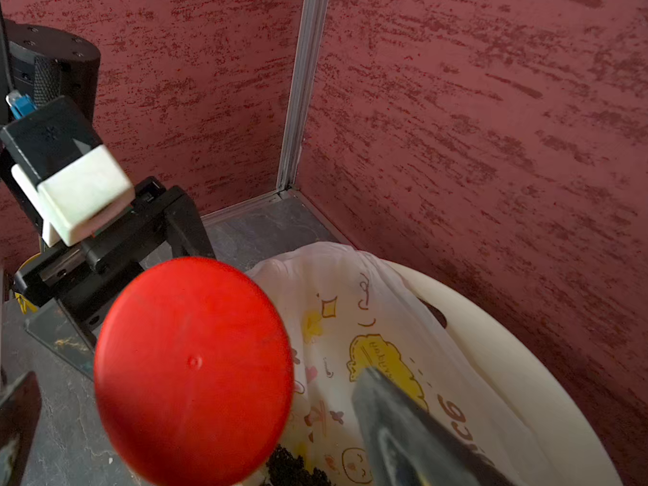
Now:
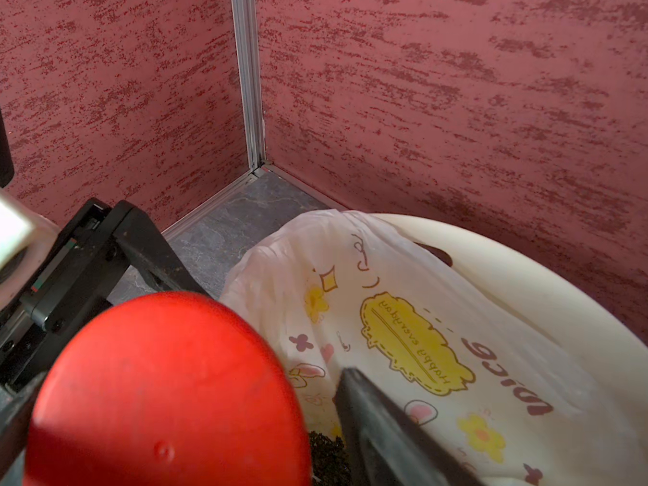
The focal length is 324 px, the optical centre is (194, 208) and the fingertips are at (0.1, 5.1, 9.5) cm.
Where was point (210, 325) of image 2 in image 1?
[241, 290]
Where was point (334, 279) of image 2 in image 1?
[334, 308]
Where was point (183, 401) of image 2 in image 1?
[213, 334]
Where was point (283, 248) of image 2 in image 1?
[295, 267]
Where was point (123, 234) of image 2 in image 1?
[172, 213]
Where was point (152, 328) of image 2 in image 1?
[201, 279]
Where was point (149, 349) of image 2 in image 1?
[196, 293]
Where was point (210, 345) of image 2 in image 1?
[239, 303]
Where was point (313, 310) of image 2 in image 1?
[308, 332]
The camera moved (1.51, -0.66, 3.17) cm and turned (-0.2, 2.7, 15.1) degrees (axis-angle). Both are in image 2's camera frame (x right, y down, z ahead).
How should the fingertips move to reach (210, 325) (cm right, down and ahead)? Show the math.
Same point in image 1: (241, 290)
Lens distortion: small
Corrected for the turn = (241, 290) rotated by (0.2, -2.7, -15.1) degrees = (245, 275)
Disparity in y = 275 - 325 = -50 px
Pixels from centre = 275 - 208 = 67 px
Depth = (focal length * move down - pixels from centre * move ahead) / disparity = (324 * (-0.66) - 67 * 3.17) / (-50) = (-213.84 - 212.39) / (-50) = -426.23 / (-50) = 8.5 cm
Right of the camera ≈ 0.4 cm
Down from the camera ≈ 2.9 cm
Offset = (right, down, depth) - fingertips = (0.4, 2.9, 8.5) - (0.1, 5.1, 9.5) = (0.3, -2.2, -1.0) cm
Between the fingers? no
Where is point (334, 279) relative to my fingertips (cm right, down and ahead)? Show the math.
Same point in image 1: (334, 308)
Lens distortion: small, but non-square pixels can throw off triangulation
Estimated depth ≈ 30.3 cm
Right of the camera ≈ 13.1 cm
Down from the camera ≈ 6.2 cm
Offset = (right, down, depth) - fingertips = (13.1, 6.2, 30.3) - (0.1, 5.1, 9.5) = (13.0, 1.1, 20.8) cm
Between the fingers? no
